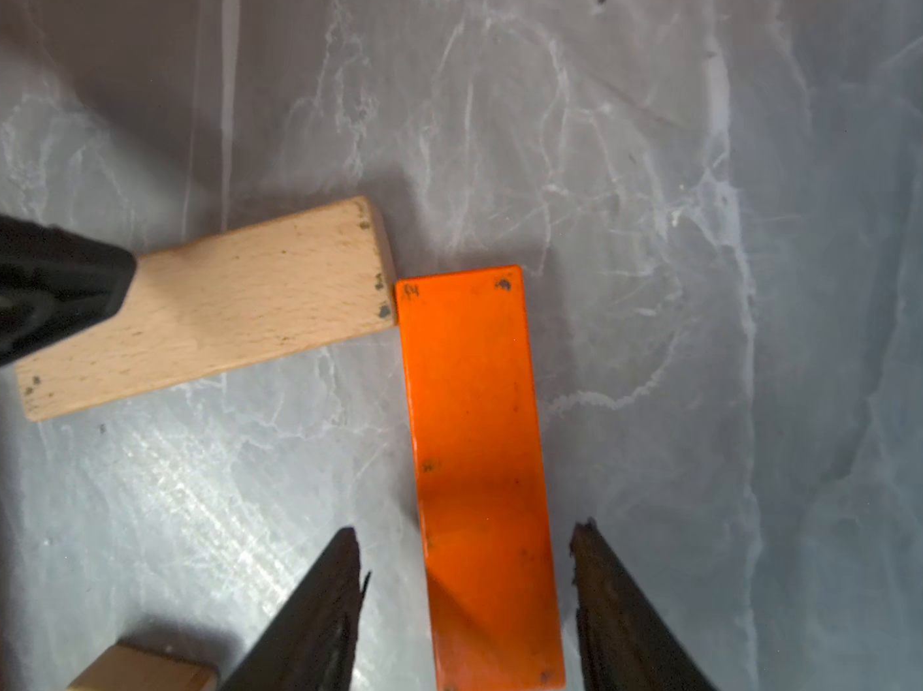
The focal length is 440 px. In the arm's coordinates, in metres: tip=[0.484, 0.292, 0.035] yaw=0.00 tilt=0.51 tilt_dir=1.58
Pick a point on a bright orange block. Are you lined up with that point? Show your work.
Bright orange block: at (477, 462)
Spot straight below the gripper: (471, 544)
Error right in the image ≈ 0.001 m
Error up in the image ≈ 0.017 m
Image right, in the arm's axes = (cos(yaw), sin(yaw)) = (cos(0.00), sin(0.00)) = (1.000, 0.000)
Image up, in the arm's axes = (-sin(yaw), cos(yaw)) = (0.000, 1.000)
Move = error right × image right + error up × image up = 0.001 × (1.000, 0.000) + 0.017 × (0.000, 1.000) = (0.001, 0.017) m
Target = tip + move = (0.484, 0.292) + (0.001, 0.017) = (0.485, 0.309) m
Distance to move = √(0.001² + 0.017²) = 0.017 m
Lined up (within 0.02 m)? 0.017 < 0.02, so yes
